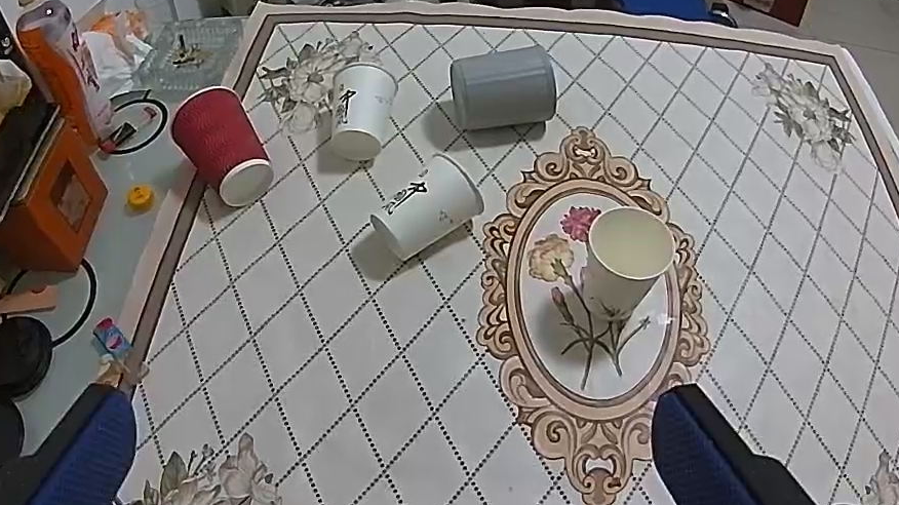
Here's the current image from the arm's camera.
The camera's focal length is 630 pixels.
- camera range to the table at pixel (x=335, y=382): 51.9 centimeters
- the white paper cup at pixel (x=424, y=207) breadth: 6.0 centimeters
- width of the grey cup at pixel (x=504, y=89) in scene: 11.0 centimeters
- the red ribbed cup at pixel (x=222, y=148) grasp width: 7.4 centimeters
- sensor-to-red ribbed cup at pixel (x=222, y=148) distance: 61.6 centimeters
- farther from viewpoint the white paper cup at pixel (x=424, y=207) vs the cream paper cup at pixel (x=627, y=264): the white paper cup
